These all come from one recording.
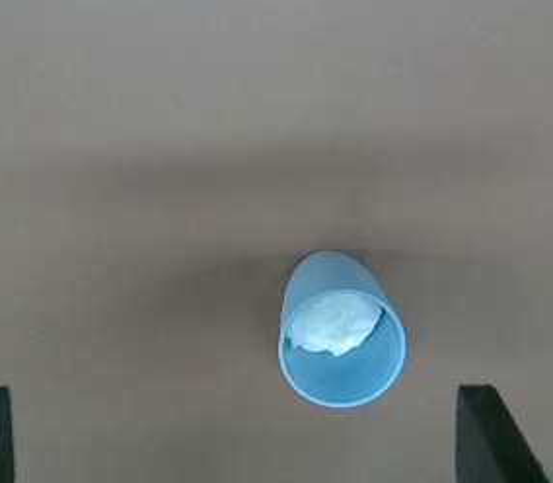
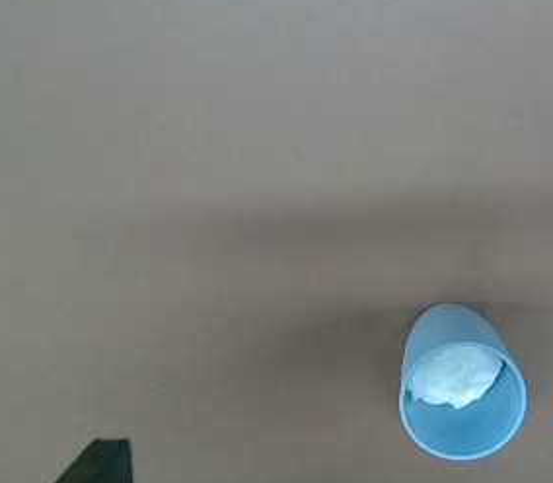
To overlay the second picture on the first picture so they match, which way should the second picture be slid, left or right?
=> left
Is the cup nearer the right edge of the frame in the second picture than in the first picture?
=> yes
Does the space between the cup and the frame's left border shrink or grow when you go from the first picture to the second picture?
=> grow
